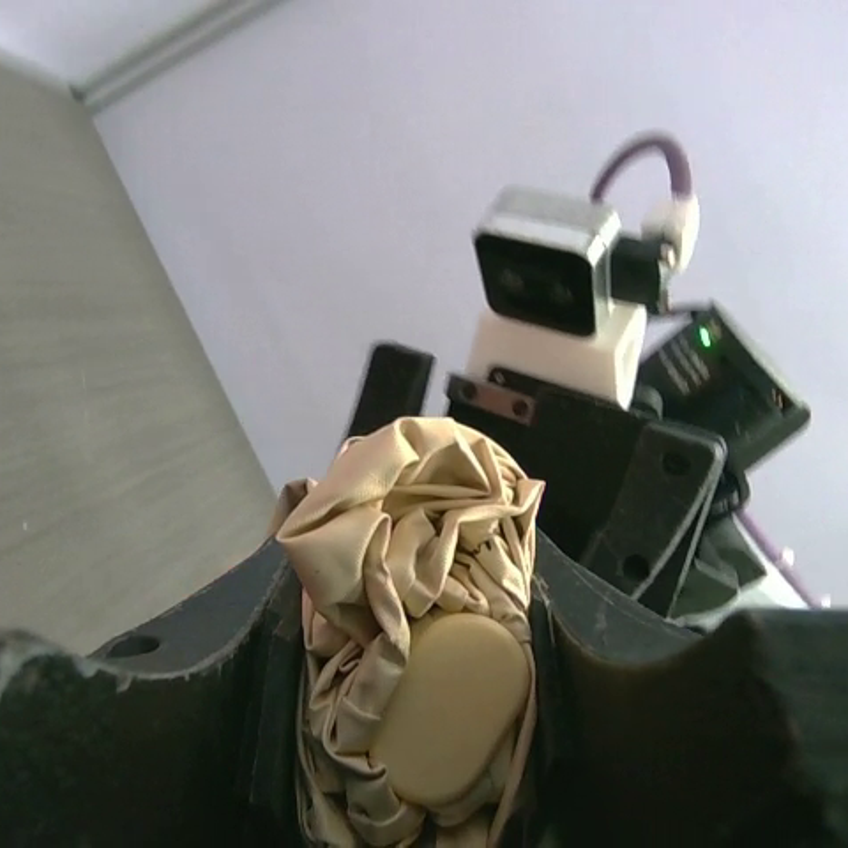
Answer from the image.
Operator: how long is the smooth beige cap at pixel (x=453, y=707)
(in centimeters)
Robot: I'd say 2.4 cm.
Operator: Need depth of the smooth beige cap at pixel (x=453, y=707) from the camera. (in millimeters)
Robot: Roughly 85 mm.
